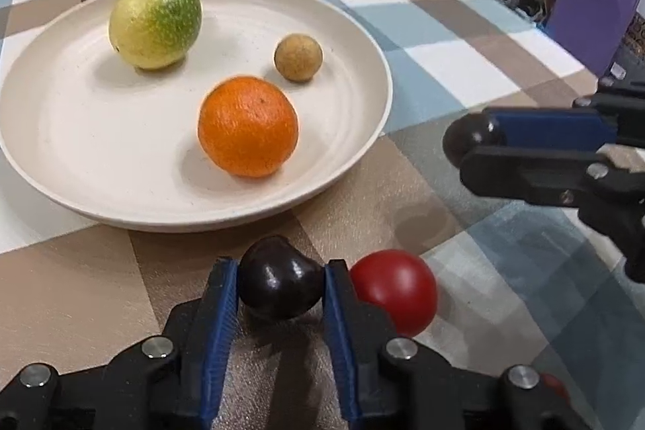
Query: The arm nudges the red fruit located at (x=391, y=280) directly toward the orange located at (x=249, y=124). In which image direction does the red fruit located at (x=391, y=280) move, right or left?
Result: left
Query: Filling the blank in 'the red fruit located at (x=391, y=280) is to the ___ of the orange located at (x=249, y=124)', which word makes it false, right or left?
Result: left
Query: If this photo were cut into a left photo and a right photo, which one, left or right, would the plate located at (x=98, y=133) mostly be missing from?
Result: right
